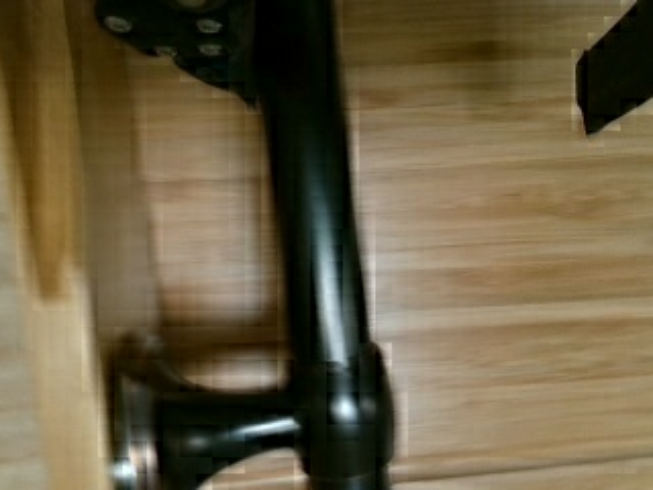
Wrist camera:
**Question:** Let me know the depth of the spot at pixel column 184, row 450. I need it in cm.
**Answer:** 15cm.

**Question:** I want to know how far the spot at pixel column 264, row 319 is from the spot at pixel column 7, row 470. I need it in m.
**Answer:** 0.11m.

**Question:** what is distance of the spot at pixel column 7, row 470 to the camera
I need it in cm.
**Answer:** 23cm.

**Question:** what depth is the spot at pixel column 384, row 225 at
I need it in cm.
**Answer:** 23cm.

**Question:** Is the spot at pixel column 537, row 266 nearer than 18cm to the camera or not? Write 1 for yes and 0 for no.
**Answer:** 0

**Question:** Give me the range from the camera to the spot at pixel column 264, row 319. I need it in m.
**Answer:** 0.22m.

